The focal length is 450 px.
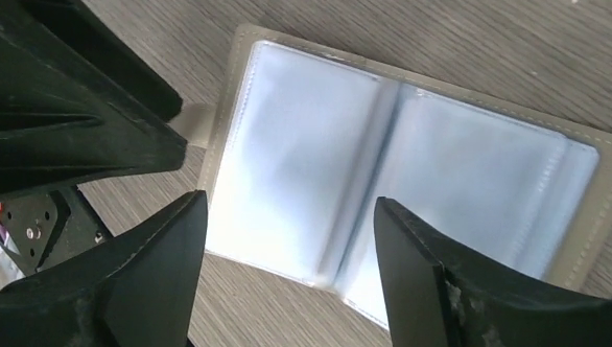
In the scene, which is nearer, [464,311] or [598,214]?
[464,311]

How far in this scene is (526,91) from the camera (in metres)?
0.161

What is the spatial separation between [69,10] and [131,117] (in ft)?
0.151

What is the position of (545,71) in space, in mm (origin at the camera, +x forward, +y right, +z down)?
(157, 84, -36)

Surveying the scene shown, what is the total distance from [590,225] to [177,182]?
20.2 cm

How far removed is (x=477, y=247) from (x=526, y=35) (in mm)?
78

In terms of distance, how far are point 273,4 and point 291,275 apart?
0.127 m

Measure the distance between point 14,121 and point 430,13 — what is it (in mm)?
152

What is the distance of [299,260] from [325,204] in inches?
1.19

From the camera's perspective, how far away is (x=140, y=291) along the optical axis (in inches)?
3.56

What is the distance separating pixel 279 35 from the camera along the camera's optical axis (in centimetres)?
21.2

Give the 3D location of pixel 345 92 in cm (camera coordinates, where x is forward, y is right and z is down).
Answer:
(17.7, 1.5, -3.2)

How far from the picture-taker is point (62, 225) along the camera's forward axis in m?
0.324

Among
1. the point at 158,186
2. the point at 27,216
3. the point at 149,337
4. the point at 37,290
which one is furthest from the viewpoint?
the point at 27,216

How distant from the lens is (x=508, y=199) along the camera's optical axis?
0.524 feet

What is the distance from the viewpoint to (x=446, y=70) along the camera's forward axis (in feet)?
0.573

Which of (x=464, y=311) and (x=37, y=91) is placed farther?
(x=37, y=91)

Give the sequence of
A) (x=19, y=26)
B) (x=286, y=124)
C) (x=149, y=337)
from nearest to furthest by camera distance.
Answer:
(x=149, y=337)
(x=19, y=26)
(x=286, y=124)

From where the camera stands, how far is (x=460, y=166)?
166 millimetres

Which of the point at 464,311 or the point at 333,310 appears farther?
the point at 333,310

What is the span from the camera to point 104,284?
0.076 meters

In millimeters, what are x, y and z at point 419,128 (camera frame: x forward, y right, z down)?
(174, 43, -18)

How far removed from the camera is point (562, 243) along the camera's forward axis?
0.162m
